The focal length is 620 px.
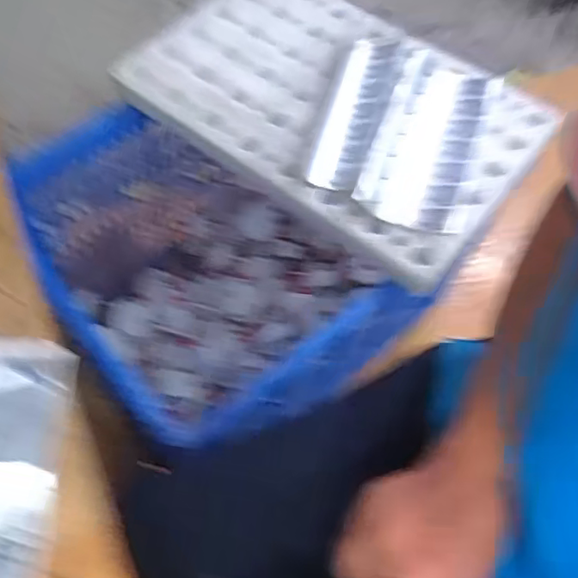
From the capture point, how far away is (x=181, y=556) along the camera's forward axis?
42.7 centimetres

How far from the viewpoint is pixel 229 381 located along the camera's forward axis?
3.232ft

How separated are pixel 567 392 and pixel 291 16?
85.3 centimetres

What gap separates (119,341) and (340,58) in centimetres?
59.8

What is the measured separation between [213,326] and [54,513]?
76.5 cm

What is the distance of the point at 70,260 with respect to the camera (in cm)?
104.9

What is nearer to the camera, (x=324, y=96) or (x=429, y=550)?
(x=429, y=550)

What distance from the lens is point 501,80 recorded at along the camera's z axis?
93.7cm

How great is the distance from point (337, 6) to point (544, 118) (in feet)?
1.233

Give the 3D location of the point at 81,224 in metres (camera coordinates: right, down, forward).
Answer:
(-0.349, -0.108, 1.027)

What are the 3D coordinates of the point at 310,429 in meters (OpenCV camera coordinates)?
(0.016, 0.106, 0.474)

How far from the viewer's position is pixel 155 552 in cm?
42.6

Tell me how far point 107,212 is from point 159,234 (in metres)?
0.152

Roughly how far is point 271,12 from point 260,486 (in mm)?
807

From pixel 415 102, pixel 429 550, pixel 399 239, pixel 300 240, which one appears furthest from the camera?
pixel 300 240

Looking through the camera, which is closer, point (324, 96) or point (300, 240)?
point (324, 96)

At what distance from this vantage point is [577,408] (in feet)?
1.020

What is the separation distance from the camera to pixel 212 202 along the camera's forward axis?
117.8cm

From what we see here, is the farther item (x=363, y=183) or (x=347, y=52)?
(x=347, y=52)

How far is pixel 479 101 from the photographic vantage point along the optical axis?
919 mm

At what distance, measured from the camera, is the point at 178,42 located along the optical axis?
93.4 cm

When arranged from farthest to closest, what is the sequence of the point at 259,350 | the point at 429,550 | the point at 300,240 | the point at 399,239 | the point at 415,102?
the point at 300,240
the point at 259,350
the point at 415,102
the point at 399,239
the point at 429,550

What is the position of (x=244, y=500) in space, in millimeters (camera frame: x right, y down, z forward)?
(-31, 146, 435)
